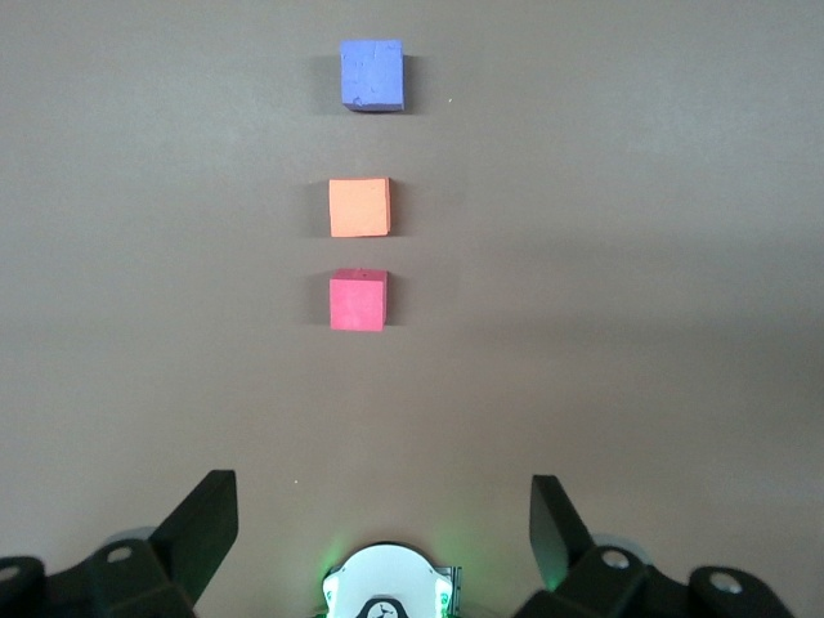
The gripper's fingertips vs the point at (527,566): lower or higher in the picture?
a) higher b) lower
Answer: a
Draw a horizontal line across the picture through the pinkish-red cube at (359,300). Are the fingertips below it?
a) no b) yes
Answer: b
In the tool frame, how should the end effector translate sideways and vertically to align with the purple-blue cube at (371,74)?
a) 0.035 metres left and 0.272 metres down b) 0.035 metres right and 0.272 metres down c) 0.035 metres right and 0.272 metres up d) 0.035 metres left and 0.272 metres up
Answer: d
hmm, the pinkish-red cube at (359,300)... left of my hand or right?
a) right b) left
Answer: b
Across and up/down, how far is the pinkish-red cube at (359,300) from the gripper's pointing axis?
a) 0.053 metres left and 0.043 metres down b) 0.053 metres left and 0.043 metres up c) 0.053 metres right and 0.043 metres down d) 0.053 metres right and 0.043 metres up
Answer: b
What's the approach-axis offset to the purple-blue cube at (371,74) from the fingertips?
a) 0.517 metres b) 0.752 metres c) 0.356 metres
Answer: c
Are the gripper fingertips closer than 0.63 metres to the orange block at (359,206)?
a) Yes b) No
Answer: a
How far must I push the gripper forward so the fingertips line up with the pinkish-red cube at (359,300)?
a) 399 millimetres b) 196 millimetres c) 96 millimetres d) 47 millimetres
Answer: a
